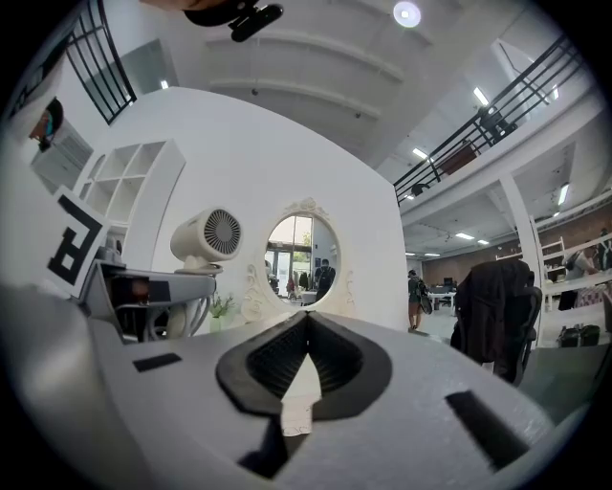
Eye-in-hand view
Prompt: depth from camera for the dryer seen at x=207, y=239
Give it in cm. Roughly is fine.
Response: 15

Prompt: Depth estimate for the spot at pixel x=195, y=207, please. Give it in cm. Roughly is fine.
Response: 77

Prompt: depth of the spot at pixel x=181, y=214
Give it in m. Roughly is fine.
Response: 0.74

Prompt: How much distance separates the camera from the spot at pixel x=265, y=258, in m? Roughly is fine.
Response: 0.80

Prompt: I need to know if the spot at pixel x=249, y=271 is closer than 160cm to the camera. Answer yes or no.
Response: Yes.

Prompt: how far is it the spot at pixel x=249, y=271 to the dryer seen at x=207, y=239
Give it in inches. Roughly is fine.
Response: 25

